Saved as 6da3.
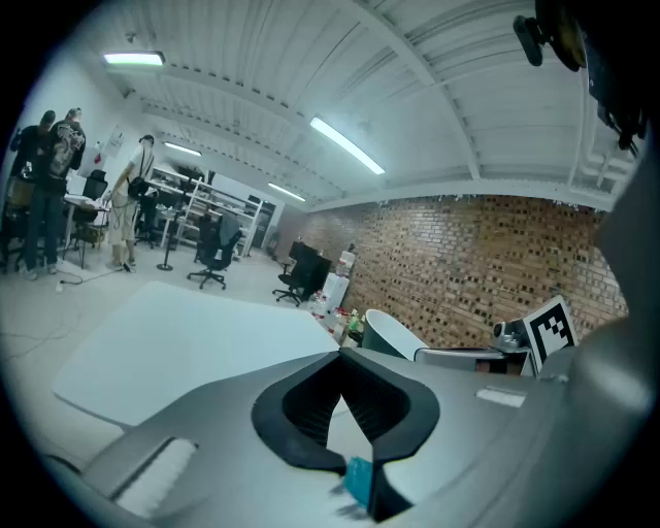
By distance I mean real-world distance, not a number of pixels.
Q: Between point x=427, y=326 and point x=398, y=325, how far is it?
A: Just about 0.34 meters.
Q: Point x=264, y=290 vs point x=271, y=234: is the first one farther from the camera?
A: nope
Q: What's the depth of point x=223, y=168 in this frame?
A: 3.52 meters or so.
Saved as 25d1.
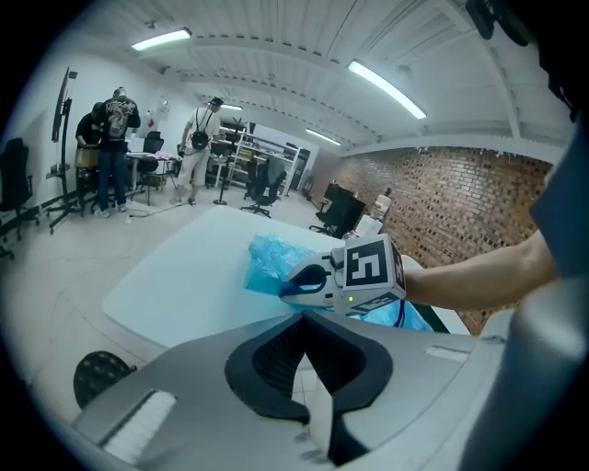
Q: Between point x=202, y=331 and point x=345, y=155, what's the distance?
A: Around 5.39 meters.
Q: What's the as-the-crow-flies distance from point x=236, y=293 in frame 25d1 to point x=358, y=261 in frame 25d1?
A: Around 0.24 meters.
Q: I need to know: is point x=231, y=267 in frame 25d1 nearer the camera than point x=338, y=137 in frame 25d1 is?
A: yep
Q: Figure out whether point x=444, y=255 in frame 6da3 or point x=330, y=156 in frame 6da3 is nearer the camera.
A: Point x=444, y=255 in frame 6da3, I think.
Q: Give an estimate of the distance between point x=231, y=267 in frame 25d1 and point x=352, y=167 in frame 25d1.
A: 4.41 meters or so.
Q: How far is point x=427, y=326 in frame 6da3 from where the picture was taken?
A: It's about 1.49 meters away.
